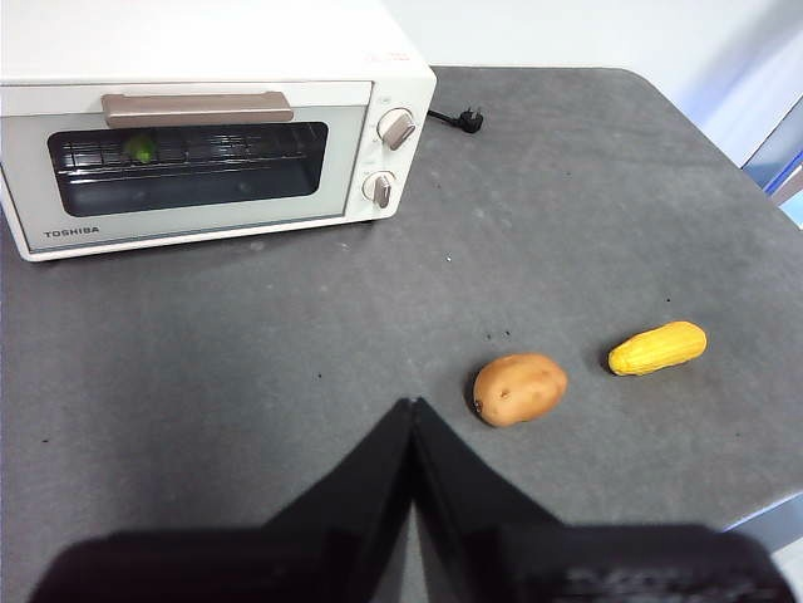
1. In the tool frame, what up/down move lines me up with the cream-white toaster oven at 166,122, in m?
up 0.048 m
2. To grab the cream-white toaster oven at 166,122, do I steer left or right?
left
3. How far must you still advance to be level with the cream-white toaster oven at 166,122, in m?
0.321 m
